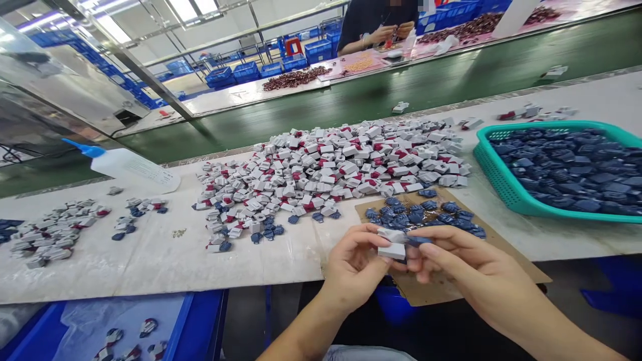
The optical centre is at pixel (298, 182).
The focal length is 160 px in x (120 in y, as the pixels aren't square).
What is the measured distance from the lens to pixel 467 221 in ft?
0.725

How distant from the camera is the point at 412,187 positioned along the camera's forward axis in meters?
0.273

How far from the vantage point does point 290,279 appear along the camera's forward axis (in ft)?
0.779

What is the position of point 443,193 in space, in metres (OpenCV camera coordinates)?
(0.246, 0.024, 0.270)

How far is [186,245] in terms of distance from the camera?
1.033 ft

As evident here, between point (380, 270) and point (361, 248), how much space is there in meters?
0.048

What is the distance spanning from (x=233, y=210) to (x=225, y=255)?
0.343 feet

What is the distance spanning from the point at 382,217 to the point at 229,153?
46.5 centimetres

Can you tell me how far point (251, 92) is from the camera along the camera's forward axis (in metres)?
0.845

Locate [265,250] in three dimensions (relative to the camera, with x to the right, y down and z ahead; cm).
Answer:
(-5.7, 15.5, 27.2)

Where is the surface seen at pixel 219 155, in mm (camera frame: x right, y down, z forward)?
(-248, -116, 496)

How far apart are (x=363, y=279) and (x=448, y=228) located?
0.107m

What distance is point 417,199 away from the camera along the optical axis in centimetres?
27.3

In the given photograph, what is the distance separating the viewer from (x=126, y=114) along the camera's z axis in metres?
1.072

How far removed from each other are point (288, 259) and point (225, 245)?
4.59 inches

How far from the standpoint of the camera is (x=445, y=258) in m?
0.136

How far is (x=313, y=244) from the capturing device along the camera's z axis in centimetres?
26.2
